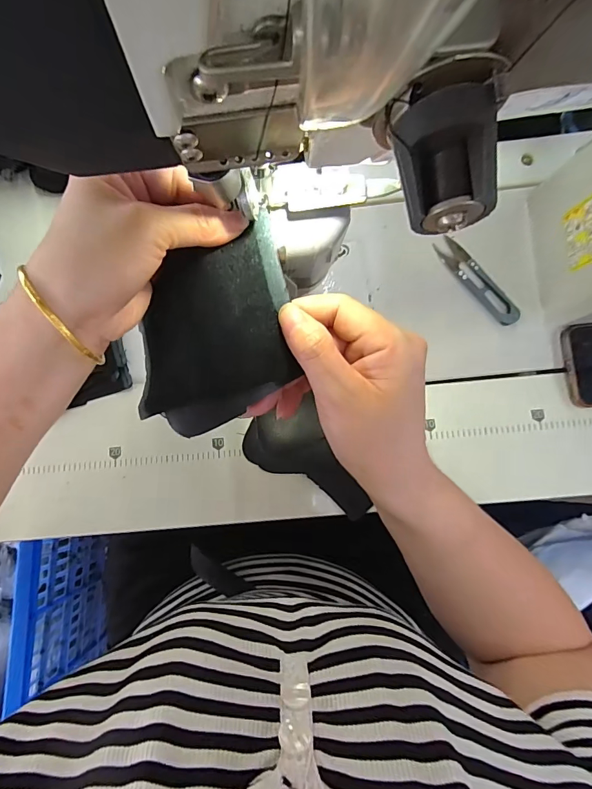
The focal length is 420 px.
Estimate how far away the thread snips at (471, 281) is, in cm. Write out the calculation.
Edge pixels: (440, 241), (515, 323)
Real size ≈ 10.3 cm
Size in pixels = √((515 - 440)² + (323 - 241)²) = 111 px
Depth = focal length · real size / size in pixels = 420 · 10.3 / 111 = 39.0 cm
